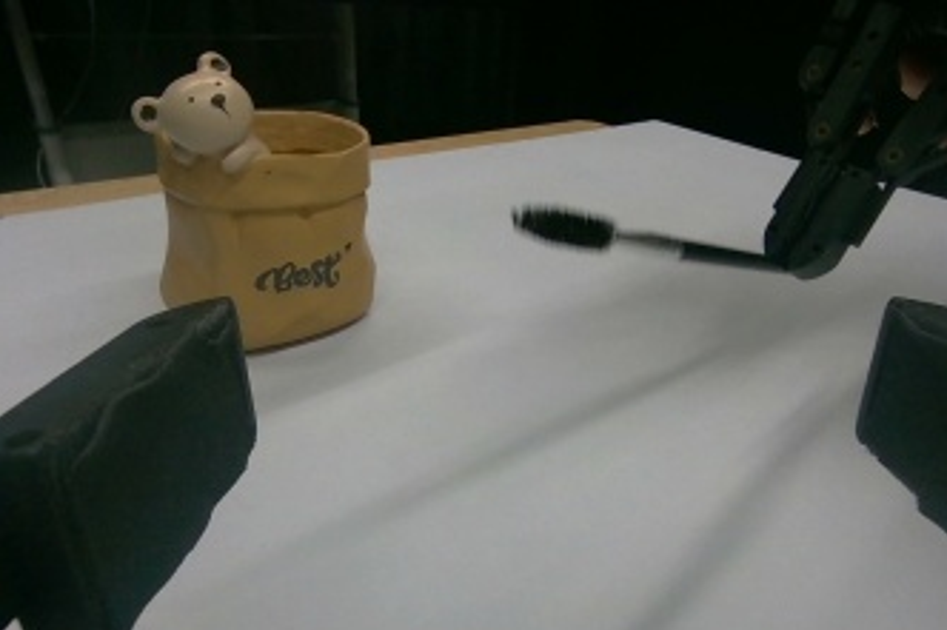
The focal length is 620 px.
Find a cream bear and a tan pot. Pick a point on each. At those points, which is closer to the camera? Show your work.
Cream bear: pixel (201, 112), depth ~ 18.9 cm
Tan pot: pixel (269, 249), depth ~ 22.2 cm
Comparison: 18.9 < 22.2
Closer to the camera: cream bear
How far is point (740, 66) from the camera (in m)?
1.138
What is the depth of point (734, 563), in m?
0.177
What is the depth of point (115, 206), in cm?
36.0
